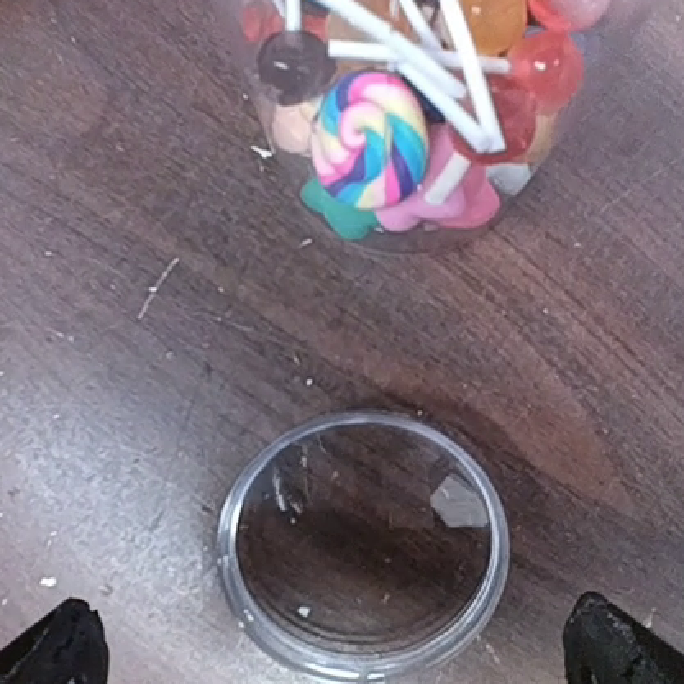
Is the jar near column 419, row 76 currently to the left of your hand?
nope

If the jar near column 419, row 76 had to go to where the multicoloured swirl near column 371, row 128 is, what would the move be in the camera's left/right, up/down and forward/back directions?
0.7 cm left / 0.5 cm down / 1.2 cm forward

